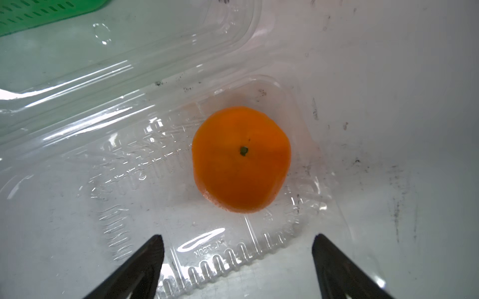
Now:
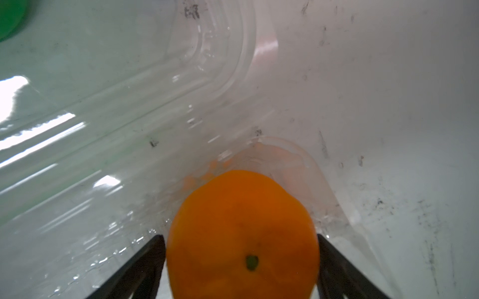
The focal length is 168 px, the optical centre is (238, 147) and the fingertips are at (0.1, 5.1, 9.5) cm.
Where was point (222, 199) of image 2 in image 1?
[230, 112]
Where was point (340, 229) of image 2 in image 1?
[319, 175]
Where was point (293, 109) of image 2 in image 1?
[294, 78]
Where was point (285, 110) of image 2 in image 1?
[288, 78]
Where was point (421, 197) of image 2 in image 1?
[394, 162]
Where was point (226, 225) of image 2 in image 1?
[231, 126]
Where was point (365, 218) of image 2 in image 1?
[342, 171]
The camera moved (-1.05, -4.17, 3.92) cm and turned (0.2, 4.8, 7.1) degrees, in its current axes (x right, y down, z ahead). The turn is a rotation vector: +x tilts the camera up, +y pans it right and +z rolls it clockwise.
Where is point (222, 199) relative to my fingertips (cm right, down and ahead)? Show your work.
Match in image 1: (230, 112)
Lens distortion: small, but non-square pixels can throw off triangulation
Depth ≈ 7.5 cm
Right of the camera = (x − centre x) × depth ÷ focal length = (222 − 238) × 7.5 ÷ 168 = -0.7 cm
Down from the camera = (y − centre y) × depth ÷ focal length = (199 − 147) × 7.5 ÷ 168 = 2.3 cm
From the fingertips = (right, down, depth) − fingertips = (-0.7, 2.3, 7.5) − (0.1, 5.1, 9.5) = (-0.8, -2.8, -2.0) cm
Would closing now pinch that exact spot? no
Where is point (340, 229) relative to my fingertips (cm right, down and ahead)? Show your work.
Match in image 1: (319, 175)
Lens distortion: small
Without the rotation = (319, 175) rotated by (-0.2, -4.8, -7.1) degrees = (305, 166)
Disparity in y = 166 − 229 = -63 px
Pixels from centre = 166 − 147 = 19 px
Depth = (focal length × move down − pixels from centre × move ahead) ÷ disparity = (168 × (-4.17) − 19 × 3.92) ÷ (-63) = (-700.56 − 74.48) ÷ (-63) = -775.04 ÷ (-63) = 12.3 cm
Right of the camera ≈ 7.5 cm
Down from the camera ≈ 5.6 cm
From the fingertips = (right, down, depth) − fingertips = (7.5, 5.6, 12.3) − (0.1, 5.1, 9.5) = (7.4, 0.5, 2.8) cm
Would closing now pinch that exact spot? no
